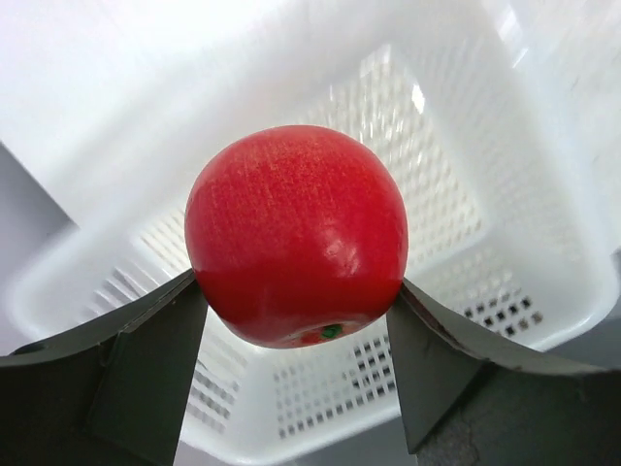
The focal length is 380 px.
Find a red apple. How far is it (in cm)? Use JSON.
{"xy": [295, 234], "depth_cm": 10.0}
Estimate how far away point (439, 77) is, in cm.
25.6
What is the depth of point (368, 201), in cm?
10.7
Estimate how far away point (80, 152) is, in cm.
29.4
